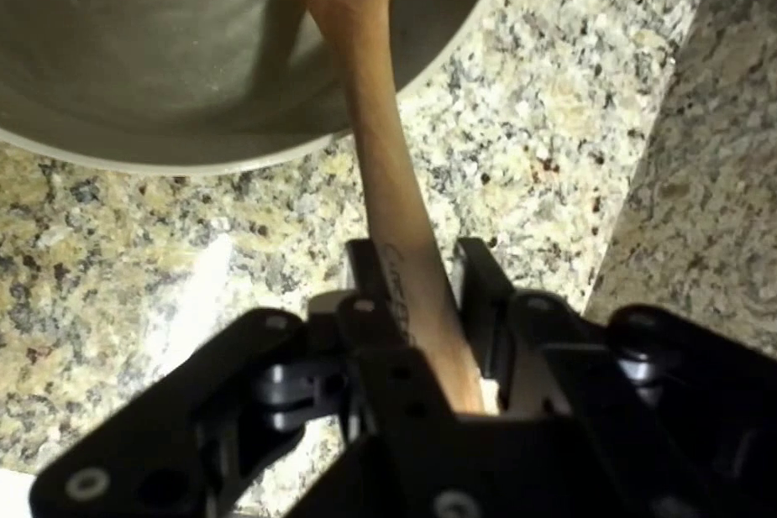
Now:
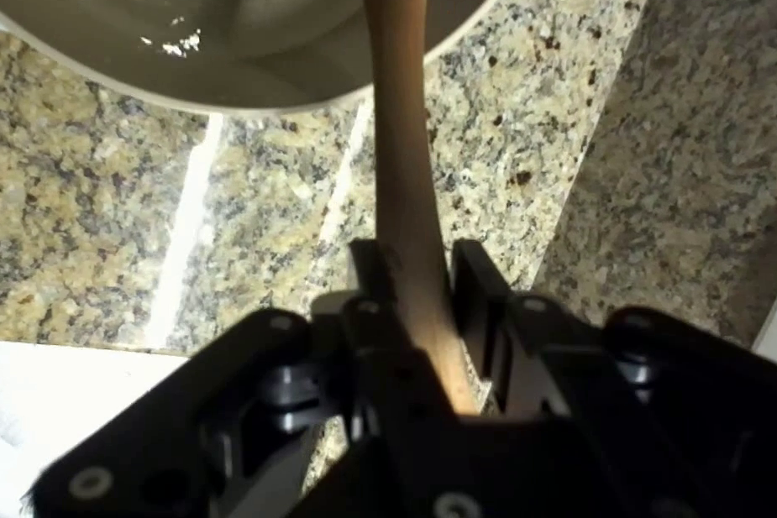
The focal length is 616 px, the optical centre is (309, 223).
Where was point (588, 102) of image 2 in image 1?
[593, 230]
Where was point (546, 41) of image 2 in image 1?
[544, 163]
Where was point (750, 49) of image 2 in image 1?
[767, 175]
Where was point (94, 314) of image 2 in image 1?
[13, 427]
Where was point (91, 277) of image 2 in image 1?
[15, 381]
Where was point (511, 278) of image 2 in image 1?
hidden
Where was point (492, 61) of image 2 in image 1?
[485, 179]
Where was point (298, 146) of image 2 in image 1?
[267, 252]
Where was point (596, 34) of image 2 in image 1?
[599, 160]
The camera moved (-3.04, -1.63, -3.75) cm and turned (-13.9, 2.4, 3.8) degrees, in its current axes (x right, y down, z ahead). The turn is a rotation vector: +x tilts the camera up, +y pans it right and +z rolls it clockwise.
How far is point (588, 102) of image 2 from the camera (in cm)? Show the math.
In image 1: (593, 230)
Lens distortion: small
Without the rotation = (593, 230) rotated by (13.9, -2.4, -3.8) degrees = (565, 61)
Disparity in y = 61 - 102 = -41 px
Pixels from centre = 61 - 223 = -162 px
Depth = (focal length · move down - pixels from centre · move ahead) / disparity = (616 · (-1.63) - (-162) · (-3.75)) / (-41) = (-1004.08 - 607.5) / (-41) = -1611.58 / (-41) = 39.3 cm
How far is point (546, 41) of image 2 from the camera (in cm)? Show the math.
In image 1: (544, 163)
Lens distortion: small
Without the rotation = (544, 163) rotated by (13.9, -2.4, -3.8) degrees = (518, -8)
Disparity in y = -8 - 41 = -49 px
Pixels from centre = -8 - 223 = -231 px
Depth = (focal length · move down - pixels from centre · move ahead) / disparity = (616 · (-1.63) - (-231) · (-3.75)) / (-49) = (-1004.08 - 866.25) / (-49) = -1870.33 / (-49) = 38.2 cm
